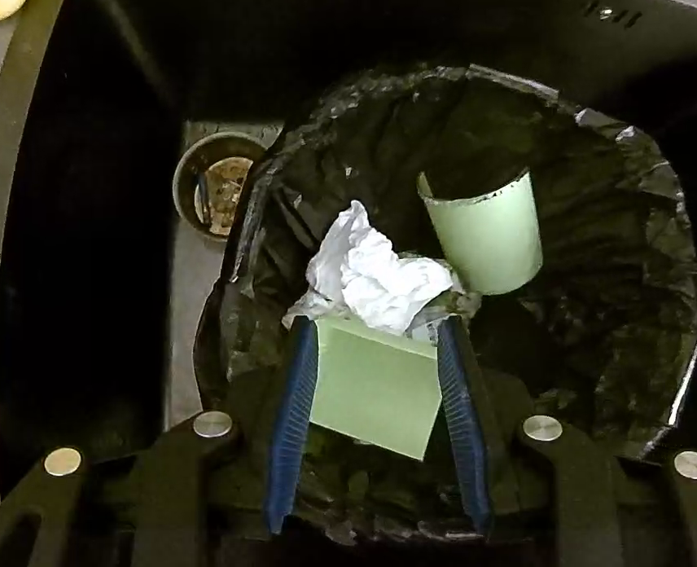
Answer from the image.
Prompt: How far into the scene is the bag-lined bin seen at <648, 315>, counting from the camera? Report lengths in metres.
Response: 0.24 m

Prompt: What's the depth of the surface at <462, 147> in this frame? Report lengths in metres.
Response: 0.28 m

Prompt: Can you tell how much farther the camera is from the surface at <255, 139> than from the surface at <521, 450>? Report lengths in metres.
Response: 0.26 m

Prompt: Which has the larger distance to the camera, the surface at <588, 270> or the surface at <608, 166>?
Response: the surface at <588, 270>

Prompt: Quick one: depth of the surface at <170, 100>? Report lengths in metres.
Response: 0.31 m

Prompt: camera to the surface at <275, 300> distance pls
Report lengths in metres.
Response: 0.27 m

